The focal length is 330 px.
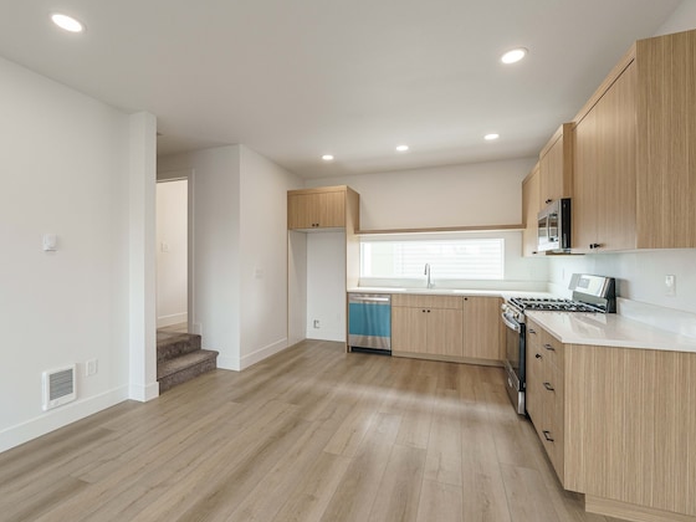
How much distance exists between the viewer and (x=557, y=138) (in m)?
2.66

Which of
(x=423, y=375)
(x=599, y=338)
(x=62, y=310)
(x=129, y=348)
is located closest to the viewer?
(x=599, y=338)

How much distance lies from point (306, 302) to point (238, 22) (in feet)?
13.6

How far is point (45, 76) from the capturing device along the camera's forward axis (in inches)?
93.4

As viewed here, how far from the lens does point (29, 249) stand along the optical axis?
2.29 m

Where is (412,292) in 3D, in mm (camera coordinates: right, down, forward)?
(841, 416, 4377)

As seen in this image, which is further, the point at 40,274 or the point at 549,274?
the point at 549,274

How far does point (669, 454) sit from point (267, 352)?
380 centimetres

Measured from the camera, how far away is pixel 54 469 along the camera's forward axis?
1.97 metres

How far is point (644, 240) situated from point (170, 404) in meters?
3.55

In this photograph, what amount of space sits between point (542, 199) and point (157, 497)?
12.3 ft

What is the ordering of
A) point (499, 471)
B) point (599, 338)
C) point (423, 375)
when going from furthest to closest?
point (423, 375), point (499, 471), point (599, 338)

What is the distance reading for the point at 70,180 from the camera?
255 cm

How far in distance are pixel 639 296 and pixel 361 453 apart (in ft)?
7.04

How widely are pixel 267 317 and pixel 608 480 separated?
363 centimetres

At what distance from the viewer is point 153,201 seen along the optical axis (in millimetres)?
3056

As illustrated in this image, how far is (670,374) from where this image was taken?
1.59 meters

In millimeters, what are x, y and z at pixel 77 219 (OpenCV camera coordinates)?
(-2207, -342, 2603)

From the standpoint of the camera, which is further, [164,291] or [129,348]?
[164,291]

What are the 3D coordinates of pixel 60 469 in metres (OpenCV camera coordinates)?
(-1.78, 1.29, 1.97)

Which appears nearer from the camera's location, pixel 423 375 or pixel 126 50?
pixel 126 50

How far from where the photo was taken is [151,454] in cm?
214

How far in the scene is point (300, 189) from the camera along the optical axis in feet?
16.4
